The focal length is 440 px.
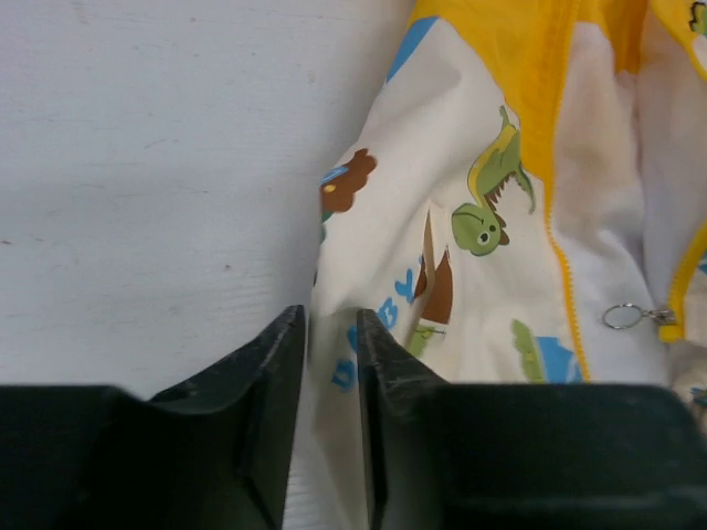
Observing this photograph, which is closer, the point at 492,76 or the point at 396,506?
the point at 396,506

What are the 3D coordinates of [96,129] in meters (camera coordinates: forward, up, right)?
(0.214, 0.069, -0.124)

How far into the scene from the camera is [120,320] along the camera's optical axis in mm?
198

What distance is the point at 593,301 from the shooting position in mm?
250

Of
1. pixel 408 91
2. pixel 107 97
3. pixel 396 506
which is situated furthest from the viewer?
pixel 107 97

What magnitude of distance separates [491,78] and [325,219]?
0.422 feet

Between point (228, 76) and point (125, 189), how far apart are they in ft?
0.274

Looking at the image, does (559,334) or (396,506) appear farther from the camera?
(559,334)

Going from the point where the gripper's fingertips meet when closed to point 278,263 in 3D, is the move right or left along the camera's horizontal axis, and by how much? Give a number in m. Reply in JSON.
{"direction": "left", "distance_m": 0.028}

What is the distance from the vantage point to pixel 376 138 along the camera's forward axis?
0.183 m

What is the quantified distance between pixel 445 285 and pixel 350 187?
0.064 metres

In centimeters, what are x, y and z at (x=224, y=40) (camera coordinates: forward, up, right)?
(24.0, 12.8, -6.7)

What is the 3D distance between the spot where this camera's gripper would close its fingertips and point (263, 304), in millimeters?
74

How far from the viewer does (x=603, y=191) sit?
0.255 metres

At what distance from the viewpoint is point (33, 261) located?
0.639ft

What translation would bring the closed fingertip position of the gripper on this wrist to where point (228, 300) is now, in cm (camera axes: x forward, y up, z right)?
(6.2, 0.1, -5.2)

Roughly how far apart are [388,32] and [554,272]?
0.176 meters

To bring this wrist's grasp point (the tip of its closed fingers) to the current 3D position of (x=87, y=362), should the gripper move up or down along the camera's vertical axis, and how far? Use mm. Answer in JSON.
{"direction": "down", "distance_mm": 25}

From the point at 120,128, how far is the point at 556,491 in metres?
0.242

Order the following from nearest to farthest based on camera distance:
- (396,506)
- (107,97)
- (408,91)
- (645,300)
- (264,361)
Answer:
(396,506), (264,361), (408,91), (107,97), (645,300)

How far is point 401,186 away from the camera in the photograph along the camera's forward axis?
177 millimetres

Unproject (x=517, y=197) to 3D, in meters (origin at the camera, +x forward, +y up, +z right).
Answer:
(0.239, 0.040, 0.095)

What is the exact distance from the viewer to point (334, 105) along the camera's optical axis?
24.8 cm

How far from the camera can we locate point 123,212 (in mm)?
208

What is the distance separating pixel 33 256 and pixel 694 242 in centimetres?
33.9

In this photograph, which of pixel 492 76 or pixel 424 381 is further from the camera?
pixel 492 76

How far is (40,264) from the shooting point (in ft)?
0.640
